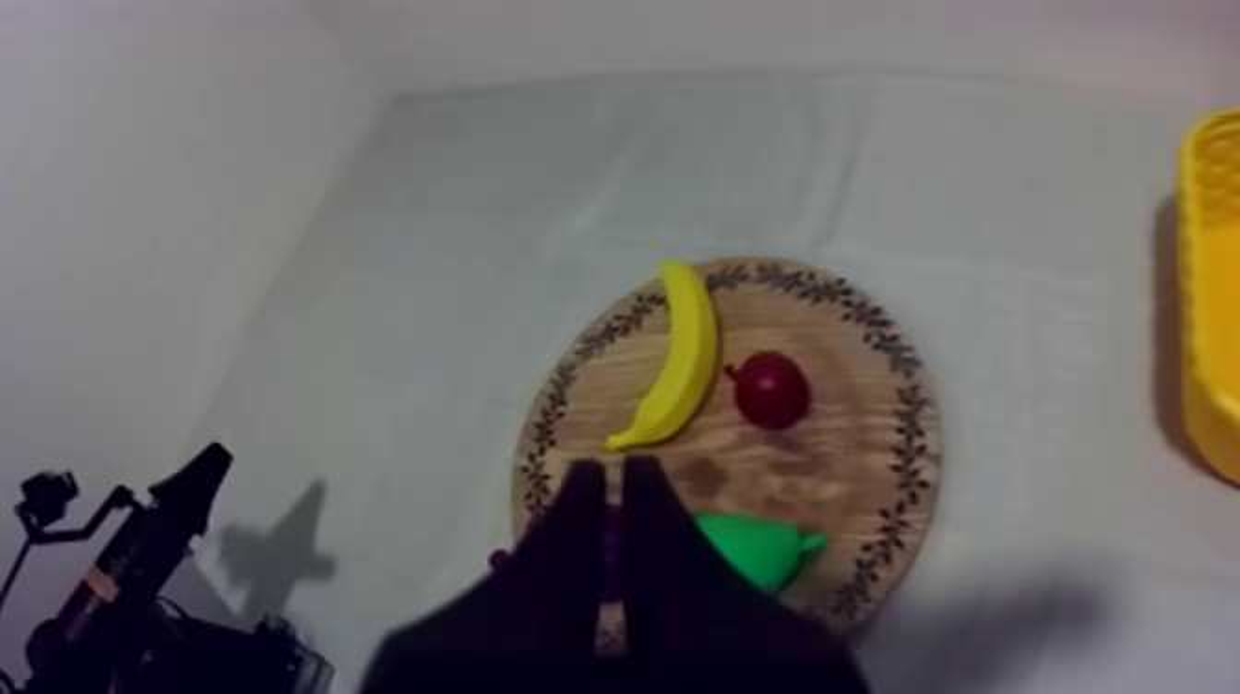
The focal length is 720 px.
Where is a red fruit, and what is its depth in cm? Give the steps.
Pixel: (772, 386)
Edge pixels: (755, 355), (786, 426)
Apparent size = √((786 − 755)² + (426 − 355)²) = 77 px
Actual size ≈ 5.0 cm
Depth = focal length × actual size / apparent size = 720 × 5.0 / 77 = 46.8 cm
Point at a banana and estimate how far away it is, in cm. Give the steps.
Pixel: (674, 399)
Edge pixels: (648, 443), (701, 278)
Apparent size = √((701 − 648)² + (443 − 278)²) = 173 px
Actual size ≈ 12.3 cm
Depth = focal length × actual size / apparent size = 720 × 12.3 / 173 = 51.2 cm
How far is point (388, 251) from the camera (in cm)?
76.2
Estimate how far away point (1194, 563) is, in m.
0.311
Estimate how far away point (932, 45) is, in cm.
52.8
